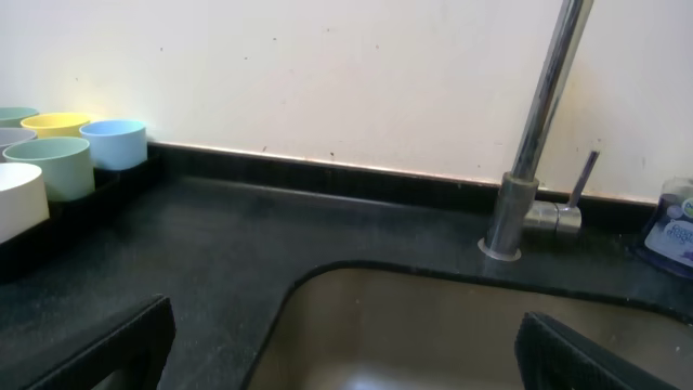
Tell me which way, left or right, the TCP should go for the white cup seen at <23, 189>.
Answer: left
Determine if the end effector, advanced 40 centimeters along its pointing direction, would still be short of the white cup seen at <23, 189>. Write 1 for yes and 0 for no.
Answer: 0
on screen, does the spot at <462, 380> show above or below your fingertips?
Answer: below
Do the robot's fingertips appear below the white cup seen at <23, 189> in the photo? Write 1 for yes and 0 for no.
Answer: 1
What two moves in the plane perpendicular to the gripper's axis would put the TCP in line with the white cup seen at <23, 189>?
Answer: left by 29.0 centimeters / down by 6.4 centimeters
